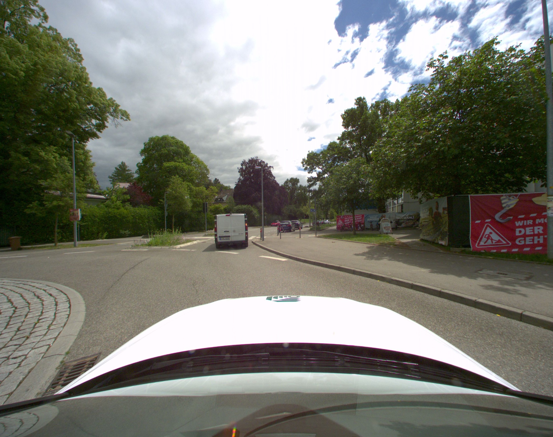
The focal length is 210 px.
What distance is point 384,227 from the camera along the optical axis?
17981 millimetres

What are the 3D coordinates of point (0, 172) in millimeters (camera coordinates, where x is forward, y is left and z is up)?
(18350, 24854, 3905)

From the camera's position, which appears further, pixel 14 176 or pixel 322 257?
pixel 14 176

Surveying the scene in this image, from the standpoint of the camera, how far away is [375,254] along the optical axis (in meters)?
7.59

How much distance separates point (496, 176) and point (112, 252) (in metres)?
18.9

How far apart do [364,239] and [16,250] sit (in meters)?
22.8

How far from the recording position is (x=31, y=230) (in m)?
17.4

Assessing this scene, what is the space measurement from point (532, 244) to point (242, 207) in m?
50.6

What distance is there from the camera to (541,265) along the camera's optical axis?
5045 millimetres

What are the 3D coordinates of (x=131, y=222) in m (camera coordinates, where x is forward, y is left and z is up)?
(24.98, 17.93, -0.62)

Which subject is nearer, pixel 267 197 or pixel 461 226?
pixel 461 226

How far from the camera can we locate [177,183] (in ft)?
86.5

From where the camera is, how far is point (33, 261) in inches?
368

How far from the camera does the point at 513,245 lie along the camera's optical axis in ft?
22.2

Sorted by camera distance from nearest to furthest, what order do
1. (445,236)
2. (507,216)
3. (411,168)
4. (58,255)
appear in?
(507,216), (445,236), (411,168), (58,255)

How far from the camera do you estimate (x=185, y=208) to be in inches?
1075

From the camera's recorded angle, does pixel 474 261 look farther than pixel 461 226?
No

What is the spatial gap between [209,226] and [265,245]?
2924 cm

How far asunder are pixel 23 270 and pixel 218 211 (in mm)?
48947

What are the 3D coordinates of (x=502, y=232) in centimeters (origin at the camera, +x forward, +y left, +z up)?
(690, -739, -49)

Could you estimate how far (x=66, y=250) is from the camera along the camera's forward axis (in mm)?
13683

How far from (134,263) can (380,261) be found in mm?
8853

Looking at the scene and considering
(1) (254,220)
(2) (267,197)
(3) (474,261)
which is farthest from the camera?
(2) (267,197)
